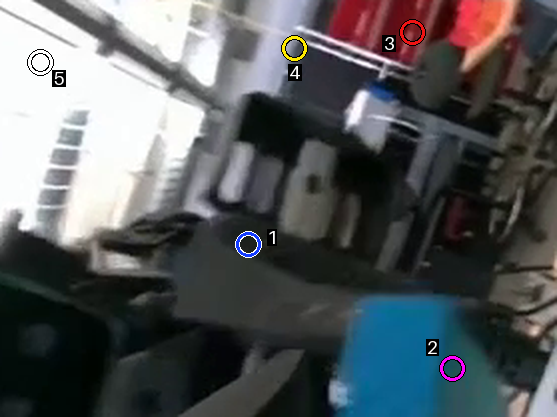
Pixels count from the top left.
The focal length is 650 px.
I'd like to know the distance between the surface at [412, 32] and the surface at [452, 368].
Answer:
The distance is about 379 cm.
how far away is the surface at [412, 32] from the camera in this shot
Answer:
Estimated at 366 cm.
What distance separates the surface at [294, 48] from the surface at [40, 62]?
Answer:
Estimated: 142 cm.
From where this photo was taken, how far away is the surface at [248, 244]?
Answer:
17 cm.
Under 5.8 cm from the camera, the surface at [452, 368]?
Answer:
No.
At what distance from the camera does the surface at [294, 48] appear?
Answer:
I'd say 416 cm.
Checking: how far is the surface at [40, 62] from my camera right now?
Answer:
It's roughly 366 cm from the lens.
